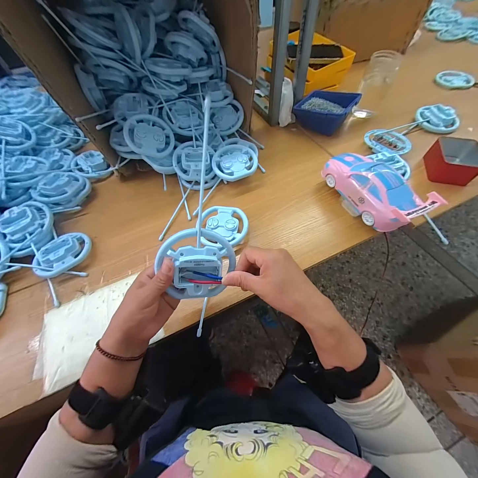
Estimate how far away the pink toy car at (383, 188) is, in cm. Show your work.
Opposite edges: (330, 158), (427, 213)
True size ≈ 21.4 cm
Size in pixels = √((427 - 330)² + (213 - 158)²) = 112 px
Focal length ≈ 200 px
Depth = focal length × true size / size in pixels = 200 × 21.4 / 112 = 38.2 cm
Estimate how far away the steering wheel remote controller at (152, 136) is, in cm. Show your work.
Opposite edges: (123, 136), (174, 136)
True size ≈ 11.6 cm
Size in pixels = 174 - 123 = 51 px
Depth = focal length × true size / size in pixels = 200 × 11.6 / 51 = 45.5 cm
